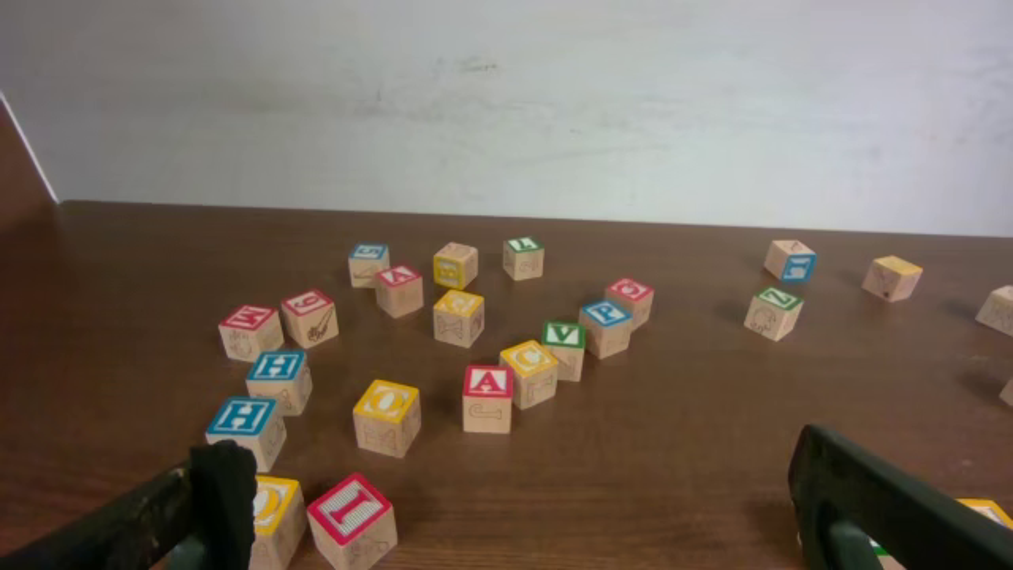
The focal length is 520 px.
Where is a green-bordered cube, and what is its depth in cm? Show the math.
Position in the image: (776, 307)
Edge pixels: (750, 304), (796, 322)
Span in the image = √((796 − 750)² + (322 − 304)²) = 49 px
Actual span ≈ 3.8 cm
Distance from the camera = focal length × actual span / span in the image = 520 × 3.8 / 49 = 40.3 cm
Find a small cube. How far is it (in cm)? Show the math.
Position in the image: (250, 326)
Edge pixels: (224, 341), (279, 323)
Span in the image = √((279 − 224)² + (341 − 323)²) = 58 px
Actual span ≈ 3.9 cm
Distance from the camera = focal length × actual span / span in the image = 520 × 3.9 / 58 = 35.0 cm
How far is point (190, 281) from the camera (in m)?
0.470
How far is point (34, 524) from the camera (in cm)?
26.1
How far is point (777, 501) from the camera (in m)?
0.288
